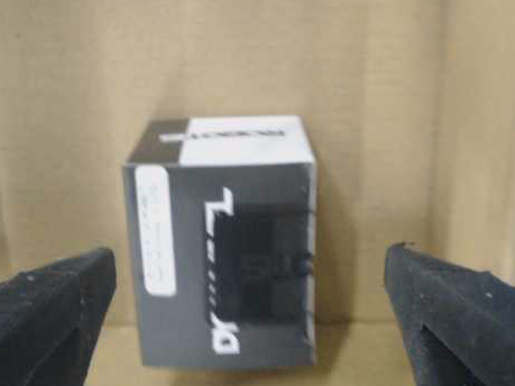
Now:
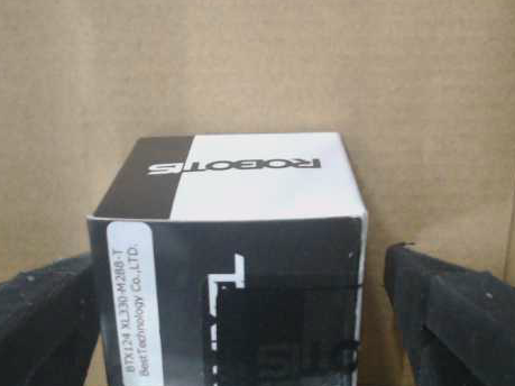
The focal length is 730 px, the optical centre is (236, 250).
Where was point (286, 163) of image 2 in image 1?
[260, 133]
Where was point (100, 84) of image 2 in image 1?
[120, 80]
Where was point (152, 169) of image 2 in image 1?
[162, 138]
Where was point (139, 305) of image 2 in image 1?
[158, 228]
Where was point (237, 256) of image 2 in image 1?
[225, 189]
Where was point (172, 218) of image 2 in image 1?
[180, 163]
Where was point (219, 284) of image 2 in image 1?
[214, 211]
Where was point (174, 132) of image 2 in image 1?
[176, 116]
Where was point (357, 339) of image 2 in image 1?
[310, 251]
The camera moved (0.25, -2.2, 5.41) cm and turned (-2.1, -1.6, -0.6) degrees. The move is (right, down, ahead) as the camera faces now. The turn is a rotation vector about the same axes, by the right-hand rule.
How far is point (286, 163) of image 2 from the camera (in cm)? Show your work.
Same point in image 1: (260, 133)
Lens distortion: small
With the camera's turn undone = (260, 133) rotated by (2.1, 1.6, 0.6) degrees = (282, 106)
Shift in y = 106 - 163 = -57 px
Pixels from centre = 106 - 250 = -144 px
Depth = (focal length × move down - pixels from centre × move ahead) / shift = (730 × (-2.2) - (-144) × 5.41) / (-57) = (-1606 - (-779.04)) / (-57) = -826.96 / (-57) = 14.5 cm
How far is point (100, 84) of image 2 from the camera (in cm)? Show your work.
Same point in image 1: (120, 80)
Lens distortion: small
With the camera's turn undone = (120, 80) rotated by (2.1, 1.6, 0.6) degrees = (142, 51)
Shift in x = 142 - 100 = 42 px
Pixels from centre = 142 - 236 = -94 px
Depth = (focal length × move right - pixels from centre × move ahead) / shift = (730 × 0.25 - (-94) × 5.41) / 42 = (182.5 - (-508.54)) / 42 = 691.04 / 42 = 16.5 cm
